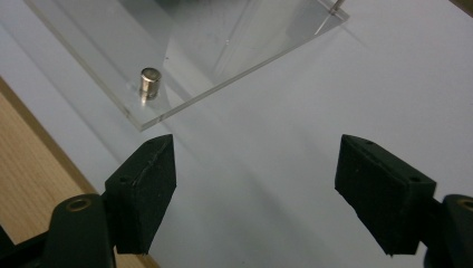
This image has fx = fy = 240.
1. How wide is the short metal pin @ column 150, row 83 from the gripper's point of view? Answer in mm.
11 mm
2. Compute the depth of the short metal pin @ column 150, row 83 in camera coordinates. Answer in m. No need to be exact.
0.14 m
